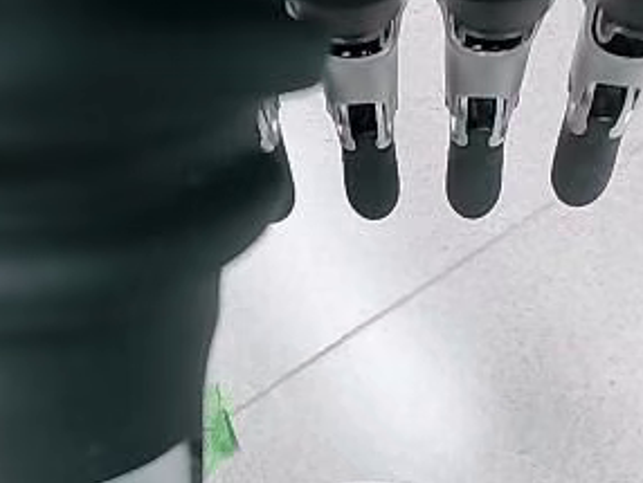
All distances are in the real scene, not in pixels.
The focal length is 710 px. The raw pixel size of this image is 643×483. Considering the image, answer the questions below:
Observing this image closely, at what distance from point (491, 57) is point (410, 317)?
47.6 cm

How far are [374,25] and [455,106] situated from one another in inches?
1.71

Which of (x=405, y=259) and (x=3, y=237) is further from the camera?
(x=405, y=259)

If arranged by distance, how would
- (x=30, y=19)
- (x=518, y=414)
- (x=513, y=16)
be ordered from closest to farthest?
(x=30, y=19) → (x=513, y=16) → (x=518, y=414)

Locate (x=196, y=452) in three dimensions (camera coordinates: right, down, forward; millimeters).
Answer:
(-13, 22, 72)

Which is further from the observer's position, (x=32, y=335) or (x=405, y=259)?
(x=405, y=259)

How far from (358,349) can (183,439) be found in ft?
1.847

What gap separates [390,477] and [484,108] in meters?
0.465

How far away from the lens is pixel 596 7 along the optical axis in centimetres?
13.3

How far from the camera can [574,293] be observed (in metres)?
0.596

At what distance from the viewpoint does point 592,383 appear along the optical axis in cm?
56.8

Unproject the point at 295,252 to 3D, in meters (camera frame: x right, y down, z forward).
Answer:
(-0.023, 0.012, 0.669)

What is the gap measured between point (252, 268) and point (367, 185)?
484 millimetres

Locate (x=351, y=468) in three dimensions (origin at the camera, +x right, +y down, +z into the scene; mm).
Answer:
(25, 196, 590)

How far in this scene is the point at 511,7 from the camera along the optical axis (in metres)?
0.138

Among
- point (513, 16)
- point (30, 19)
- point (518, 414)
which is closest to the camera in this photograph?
point (30, 19)

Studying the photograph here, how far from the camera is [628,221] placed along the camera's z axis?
1.989 feet

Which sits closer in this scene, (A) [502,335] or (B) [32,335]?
(B) [32,335]

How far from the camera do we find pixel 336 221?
26.39 inches

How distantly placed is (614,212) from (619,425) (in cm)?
18.5

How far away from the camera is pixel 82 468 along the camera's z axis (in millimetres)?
63

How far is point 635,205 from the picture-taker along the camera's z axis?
0.609 m

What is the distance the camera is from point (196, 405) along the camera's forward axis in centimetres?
7.0
